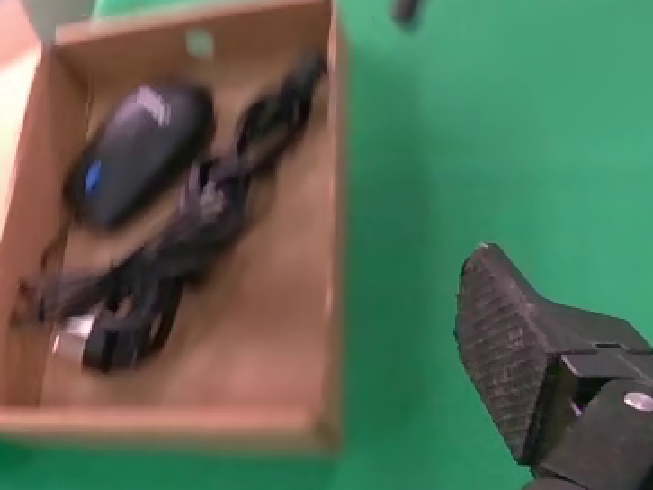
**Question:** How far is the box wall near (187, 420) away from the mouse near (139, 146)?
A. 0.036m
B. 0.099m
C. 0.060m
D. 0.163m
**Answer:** D

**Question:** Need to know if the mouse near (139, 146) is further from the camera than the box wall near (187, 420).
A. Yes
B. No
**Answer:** A

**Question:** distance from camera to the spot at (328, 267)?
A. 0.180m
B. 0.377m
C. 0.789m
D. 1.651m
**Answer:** B

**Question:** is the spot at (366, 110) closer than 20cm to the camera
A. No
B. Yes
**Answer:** A

